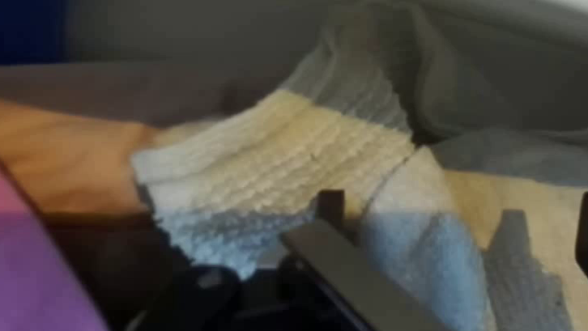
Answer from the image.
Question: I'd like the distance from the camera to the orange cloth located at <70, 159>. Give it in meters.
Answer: 0.192 meters.

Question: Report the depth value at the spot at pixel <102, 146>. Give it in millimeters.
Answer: 194 millimeters.

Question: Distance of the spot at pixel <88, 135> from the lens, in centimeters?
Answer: 19.5 centimeters.

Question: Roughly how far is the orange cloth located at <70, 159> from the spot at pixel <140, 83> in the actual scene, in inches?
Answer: 1.3 inches.

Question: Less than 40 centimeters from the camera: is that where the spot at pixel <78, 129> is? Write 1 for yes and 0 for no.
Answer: 1

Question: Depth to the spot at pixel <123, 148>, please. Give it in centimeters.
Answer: 19.5 centimeters.

